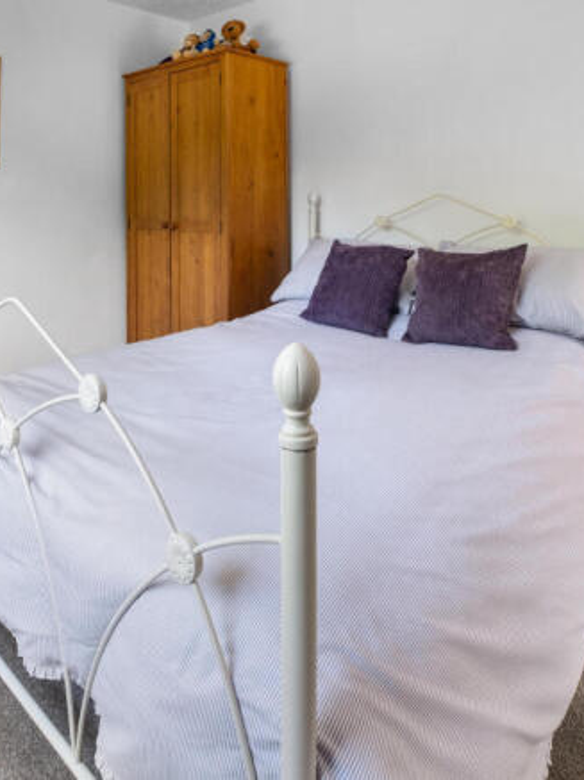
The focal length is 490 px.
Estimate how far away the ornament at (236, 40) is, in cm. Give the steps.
Edges: (220, 44), (260, 44)
Real size ≈ 22.3 cm
Size in the image = 260 - 220 = 40 px
Depth = focal length × real size / size in the image = 490 × 22.3 / 40 = 273.2 cm
